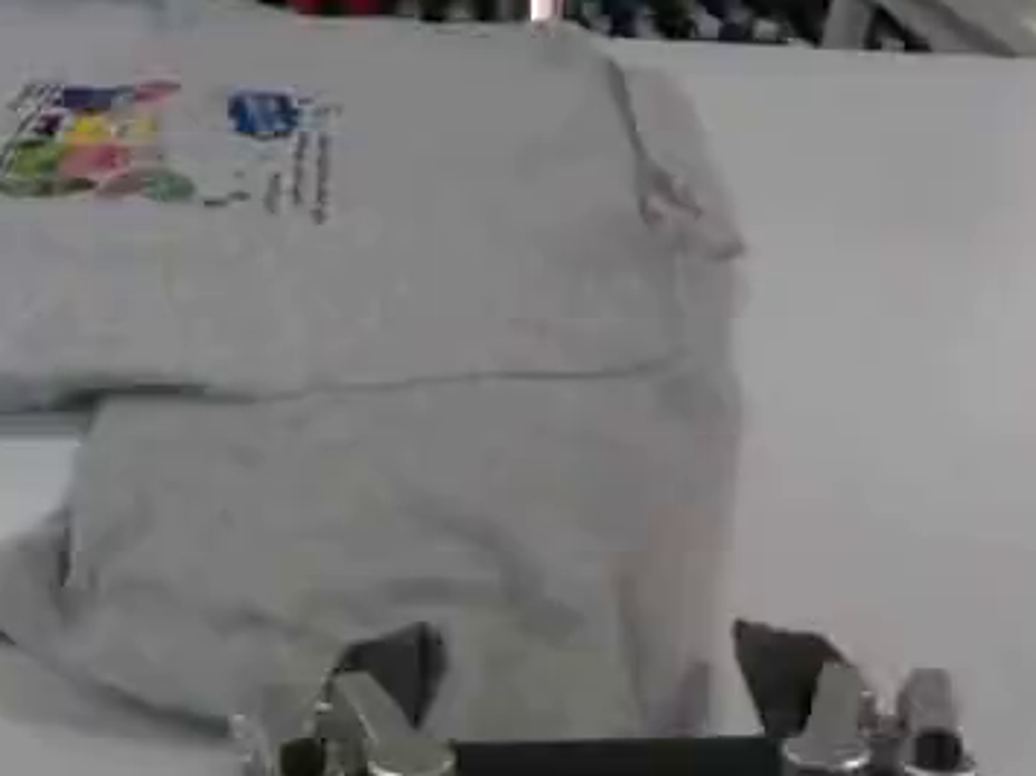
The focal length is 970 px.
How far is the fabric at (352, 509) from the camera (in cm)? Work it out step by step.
Real size ~ 18.7 cm
Edge pixels: (42, 524), (724, 493)
Size in pixels = sqrt((724 - 42)**2 + (524 - 493)**2) = 683 px
Depth = focal length * real size / size in pixels = 970 * 18.7 / 683 = 26.6 cm
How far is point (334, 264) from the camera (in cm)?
36.3
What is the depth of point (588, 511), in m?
0.273
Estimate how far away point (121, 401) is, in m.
0.291
